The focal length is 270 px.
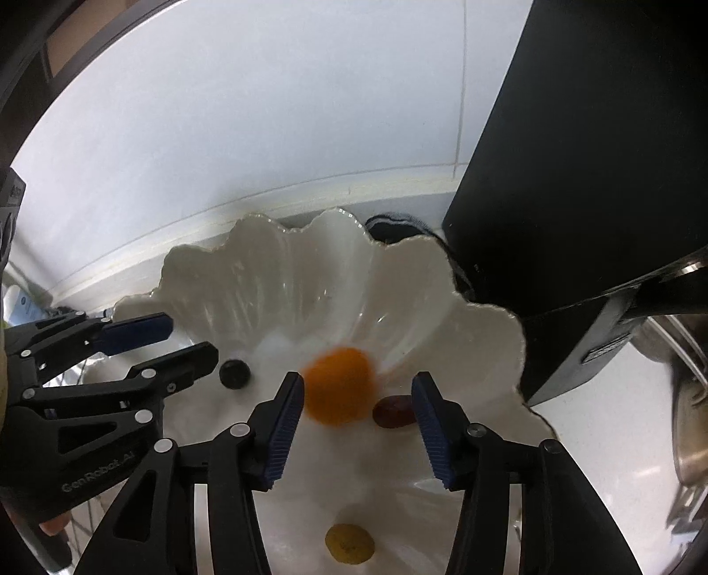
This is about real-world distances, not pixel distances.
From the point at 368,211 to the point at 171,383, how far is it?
0.19 metres

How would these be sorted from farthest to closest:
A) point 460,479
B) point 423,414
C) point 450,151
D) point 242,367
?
point 450,151
point 242,367
point 423,414
point 460,479

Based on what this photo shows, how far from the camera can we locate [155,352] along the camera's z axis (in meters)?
0.16

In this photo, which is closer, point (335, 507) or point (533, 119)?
point (533, 119)

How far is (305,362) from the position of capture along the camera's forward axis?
0.18 metres

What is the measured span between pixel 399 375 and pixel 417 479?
0.211 feet

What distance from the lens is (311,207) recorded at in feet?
0.70

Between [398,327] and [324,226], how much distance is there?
3.07 inches

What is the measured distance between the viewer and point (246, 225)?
0.17 m

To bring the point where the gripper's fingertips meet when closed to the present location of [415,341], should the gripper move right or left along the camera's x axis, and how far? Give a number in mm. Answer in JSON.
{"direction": "right", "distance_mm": 32}

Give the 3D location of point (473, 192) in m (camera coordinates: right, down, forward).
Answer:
(0.073, -0.071, 0.151)

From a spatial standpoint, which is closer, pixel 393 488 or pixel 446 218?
pixel 393 488

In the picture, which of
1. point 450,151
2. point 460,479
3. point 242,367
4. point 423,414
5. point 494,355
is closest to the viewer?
point 460,479

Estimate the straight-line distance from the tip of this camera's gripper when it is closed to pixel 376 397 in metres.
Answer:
0.04

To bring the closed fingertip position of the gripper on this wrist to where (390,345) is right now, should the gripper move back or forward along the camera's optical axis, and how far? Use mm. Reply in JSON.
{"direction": "forward", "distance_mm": 36}

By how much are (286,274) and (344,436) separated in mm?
113

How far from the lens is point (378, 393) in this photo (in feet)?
0.53

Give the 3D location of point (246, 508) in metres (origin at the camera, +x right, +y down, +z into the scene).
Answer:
(-0.025, 0.047, 0.046)

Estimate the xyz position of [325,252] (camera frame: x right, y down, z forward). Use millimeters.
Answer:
(-21, -33, 172)

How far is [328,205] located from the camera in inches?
8.41

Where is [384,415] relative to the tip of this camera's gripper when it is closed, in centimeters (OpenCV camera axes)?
(1.4, 2.8, 1.8)

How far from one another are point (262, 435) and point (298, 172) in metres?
0.19

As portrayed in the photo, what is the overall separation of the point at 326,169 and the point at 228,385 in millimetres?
181

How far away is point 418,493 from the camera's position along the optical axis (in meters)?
0.12

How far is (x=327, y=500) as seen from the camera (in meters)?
0.13

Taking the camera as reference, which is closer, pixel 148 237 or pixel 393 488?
pixel 393 488

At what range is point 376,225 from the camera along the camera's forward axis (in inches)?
7.99
